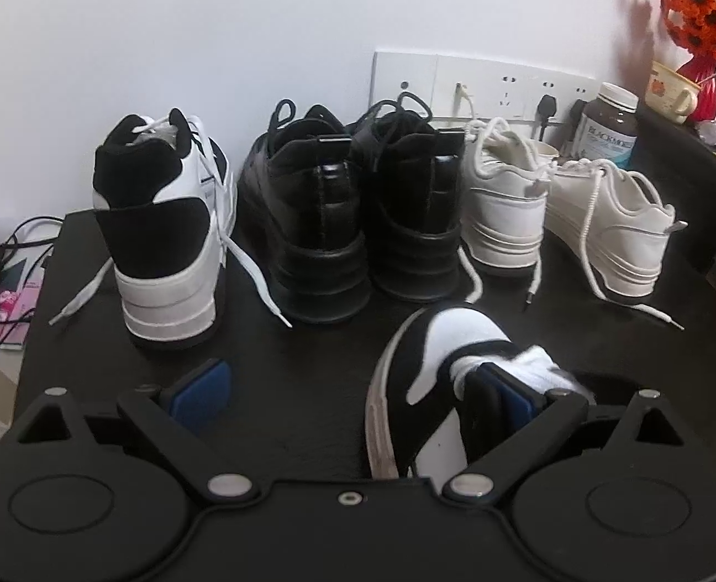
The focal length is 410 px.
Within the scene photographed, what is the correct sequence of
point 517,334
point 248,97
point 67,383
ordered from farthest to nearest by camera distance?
point 248,97, point 517,334, point 67,383

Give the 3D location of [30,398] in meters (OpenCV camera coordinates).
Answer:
(-0.257, 0.090, 0.241)

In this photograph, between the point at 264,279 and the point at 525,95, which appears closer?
the point at 264,279

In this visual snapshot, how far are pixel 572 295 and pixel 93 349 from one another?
17.89 inches

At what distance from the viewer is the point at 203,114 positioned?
42.8 cm

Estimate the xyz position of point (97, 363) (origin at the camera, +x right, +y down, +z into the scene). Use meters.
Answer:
(-0.207, 0.061, 0.280)

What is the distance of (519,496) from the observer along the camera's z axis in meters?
0.056

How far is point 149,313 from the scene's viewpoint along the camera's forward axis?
27.1 centimetres

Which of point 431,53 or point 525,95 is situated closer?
point 431,53

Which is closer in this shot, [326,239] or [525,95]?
[326,239]

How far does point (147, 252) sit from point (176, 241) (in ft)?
0.069

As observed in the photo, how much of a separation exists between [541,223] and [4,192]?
648mm

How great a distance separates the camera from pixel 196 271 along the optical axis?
27.9 centimetres

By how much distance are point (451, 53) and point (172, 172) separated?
16.61 inches

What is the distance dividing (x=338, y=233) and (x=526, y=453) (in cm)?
24.4

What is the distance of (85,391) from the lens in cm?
25.9

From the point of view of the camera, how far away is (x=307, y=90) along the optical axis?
1.485 ft

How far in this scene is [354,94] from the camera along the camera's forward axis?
18.75 inches

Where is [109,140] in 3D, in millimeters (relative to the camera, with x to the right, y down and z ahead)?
(-185, -109, 251)

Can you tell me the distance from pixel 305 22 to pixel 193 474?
0.479m

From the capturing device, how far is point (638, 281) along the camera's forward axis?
0.359 meters

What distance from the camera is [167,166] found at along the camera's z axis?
0.226 metres

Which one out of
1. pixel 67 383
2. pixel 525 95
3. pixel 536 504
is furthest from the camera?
pixel 525 95
